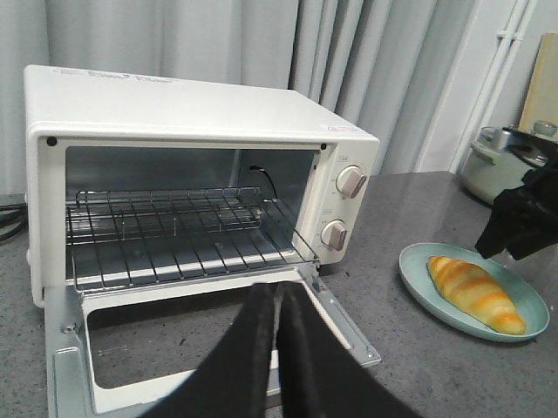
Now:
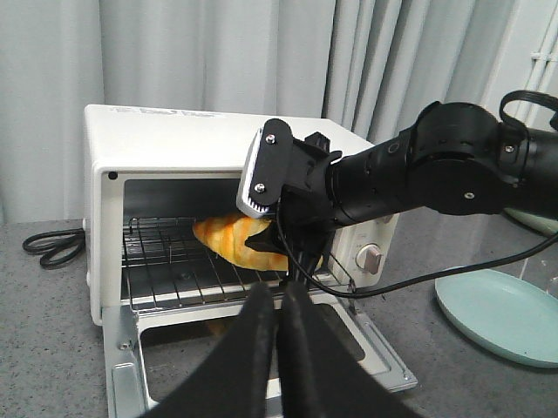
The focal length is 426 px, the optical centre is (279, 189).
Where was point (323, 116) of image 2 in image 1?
[289, 87]
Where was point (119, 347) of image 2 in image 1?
[62, 331]
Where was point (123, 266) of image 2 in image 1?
[68, 243]
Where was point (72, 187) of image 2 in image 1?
[14, 158]
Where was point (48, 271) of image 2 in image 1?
out of view
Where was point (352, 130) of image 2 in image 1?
[319, 102]
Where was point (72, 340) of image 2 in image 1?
[12, 323]
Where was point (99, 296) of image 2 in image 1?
[41, 275]
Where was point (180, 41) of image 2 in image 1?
[135, 0]
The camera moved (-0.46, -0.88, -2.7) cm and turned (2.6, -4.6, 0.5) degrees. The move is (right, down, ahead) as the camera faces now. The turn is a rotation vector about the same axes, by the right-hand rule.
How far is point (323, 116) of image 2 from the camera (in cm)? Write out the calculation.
Match in image 1: (289, 87)
Lens distortion: small
Without the rotation = (289, 87) rotated by (-2.6, 4.6, -0.5) degrees = (322, 107)
Shift in y = 107 - 116 = -9 px, too small to triangulate
Depth: about 82.8 cm
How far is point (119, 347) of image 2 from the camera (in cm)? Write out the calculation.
Match in image 1: (62, 331)
Lens distortion: small
Without the rotation = (62, 331) rotated by (-2.6, 4.6, -0.5) degrees = (102, 349)
Shift in x = 102 - 119 = -17 px
Pixels from centre = 102 - 279 = -177 px
Depth = (focal length * move right - pixels from centre * move ahead) / shift = (426 * (-0.46) - (-177) * (-2.7)) / (-17) = (-195.96 - 477.9) / (-17) = -673.86 / (-17) = 39.6 cm
